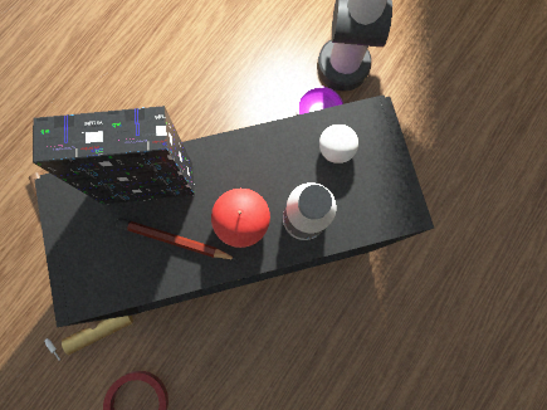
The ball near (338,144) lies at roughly 523 mm from the camera.
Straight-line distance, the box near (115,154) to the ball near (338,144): 243 mm.
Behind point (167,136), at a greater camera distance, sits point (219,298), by 469 mm.
